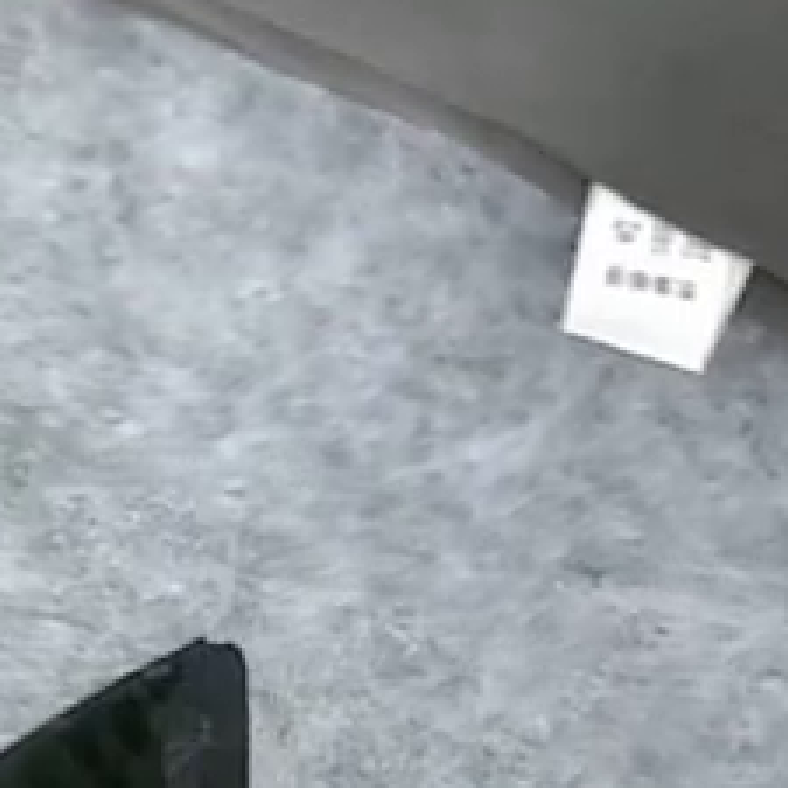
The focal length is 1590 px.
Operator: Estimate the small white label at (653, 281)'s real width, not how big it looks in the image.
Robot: 16 mm wide.
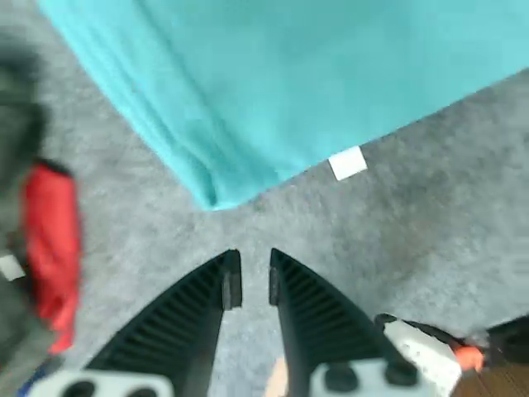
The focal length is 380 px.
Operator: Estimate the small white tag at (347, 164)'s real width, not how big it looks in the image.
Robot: 15 mm wide.
